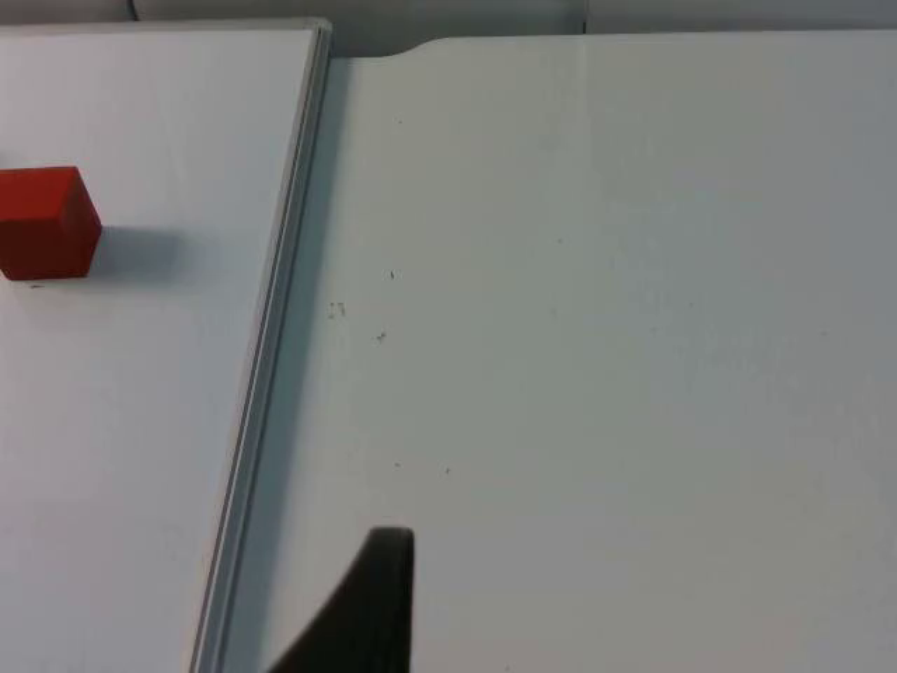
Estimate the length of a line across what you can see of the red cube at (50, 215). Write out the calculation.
Physical size ≈ 6.7 cm
Endpoints: (50, 168), (50, 278)
Size in the image = 278 − 168 = 110 px
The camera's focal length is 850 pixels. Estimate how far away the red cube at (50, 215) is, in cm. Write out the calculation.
Depth = focal length × physical size / size in the image = 850 × 6.7 / 110 = 51.8 cm
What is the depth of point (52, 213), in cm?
50.6
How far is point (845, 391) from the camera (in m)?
0.470
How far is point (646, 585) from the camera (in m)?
0.404
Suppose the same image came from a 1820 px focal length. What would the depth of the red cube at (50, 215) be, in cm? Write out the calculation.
Depth = focal length × physical size / size in the image = 1820 × 6.7 / 110 = 110.9 cm
